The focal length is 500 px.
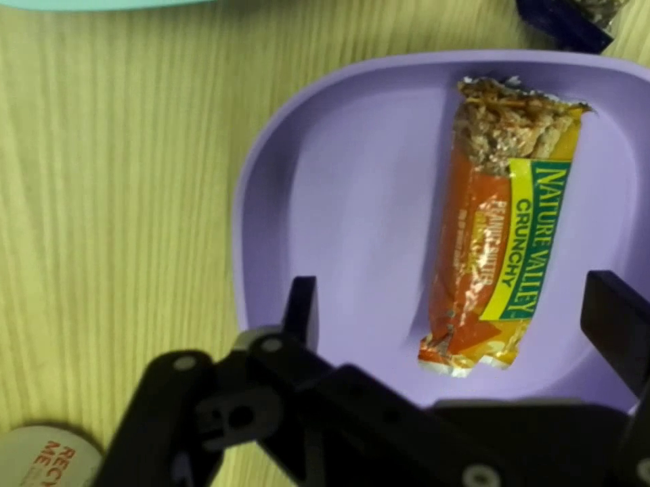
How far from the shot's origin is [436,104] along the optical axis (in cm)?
19.4

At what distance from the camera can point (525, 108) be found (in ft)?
0.588

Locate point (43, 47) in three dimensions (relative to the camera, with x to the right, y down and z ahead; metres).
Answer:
(-0.103, -0.072, 0.189)

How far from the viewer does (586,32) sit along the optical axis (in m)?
0.170

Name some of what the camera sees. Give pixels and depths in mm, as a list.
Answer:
- granola bar [495,237]: 192 mm
- purple plate [353,202]: 212 mm

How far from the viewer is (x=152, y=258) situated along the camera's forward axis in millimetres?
225

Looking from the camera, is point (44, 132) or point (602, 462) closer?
point (602, 462)

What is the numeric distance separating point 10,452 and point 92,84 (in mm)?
185

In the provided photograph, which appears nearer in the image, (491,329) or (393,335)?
(491,329)

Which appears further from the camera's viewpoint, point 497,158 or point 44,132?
point 44,132

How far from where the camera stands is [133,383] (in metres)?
0.254

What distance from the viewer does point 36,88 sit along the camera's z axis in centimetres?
19.5

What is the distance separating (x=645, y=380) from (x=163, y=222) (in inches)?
7.25

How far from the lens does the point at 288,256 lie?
22.1cm

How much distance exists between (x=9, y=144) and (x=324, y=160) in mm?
124

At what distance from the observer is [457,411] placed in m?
0.094

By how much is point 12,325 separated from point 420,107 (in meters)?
0.209

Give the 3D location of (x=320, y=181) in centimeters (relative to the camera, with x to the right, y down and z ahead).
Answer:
(-0.2, -2.6, 20.8)
